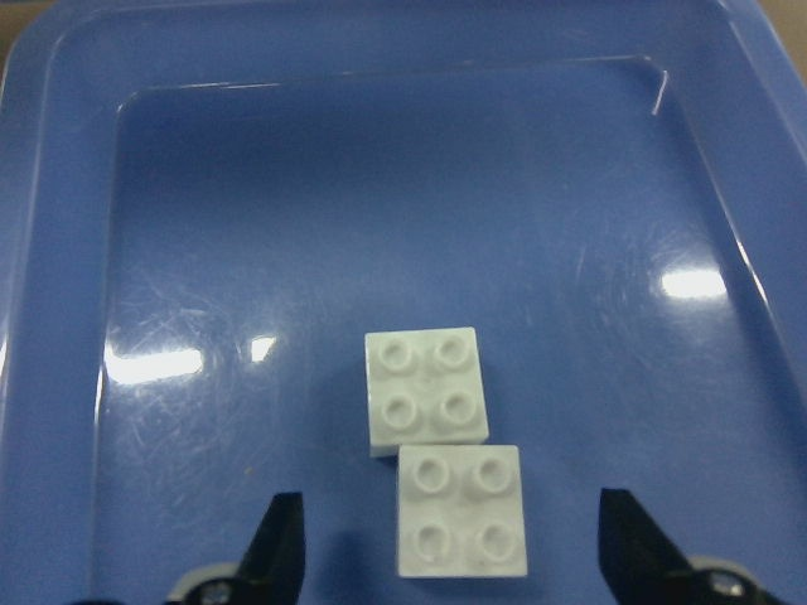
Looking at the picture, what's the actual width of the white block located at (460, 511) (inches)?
Around 1.3 inches
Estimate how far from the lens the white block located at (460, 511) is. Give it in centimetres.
Around 15.1 centimetres
